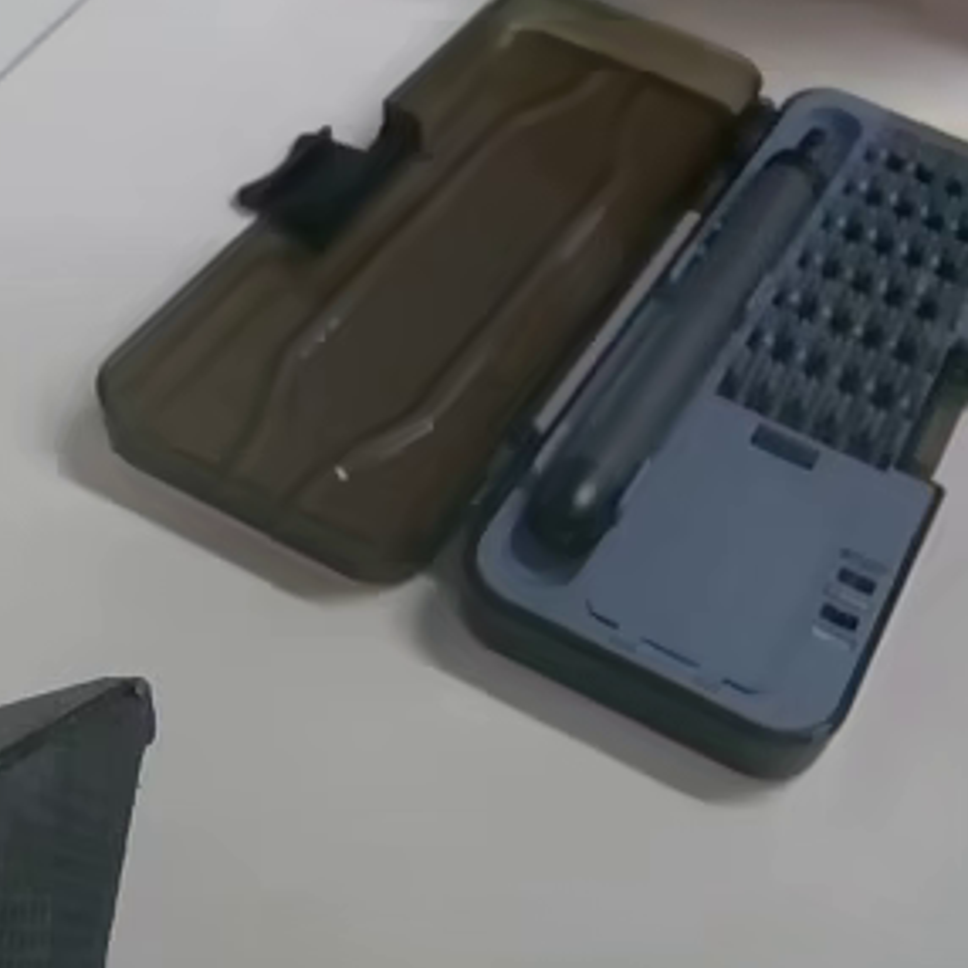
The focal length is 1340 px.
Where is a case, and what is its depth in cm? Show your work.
Position in the image: (634, 330)
Endpoints: (279, 170), (935, 495)
Size in pixels = √((935 − 279)² + (495 − 170)²) = 732 px
True size ≈ 17.3 cm
Distance from the camera = focal length × true size ÷ size in pixels = 1340 × 17.3 ÷ 732 = 31.7 cm
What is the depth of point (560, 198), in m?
0.327
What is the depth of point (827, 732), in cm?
24.8
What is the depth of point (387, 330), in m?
0.296
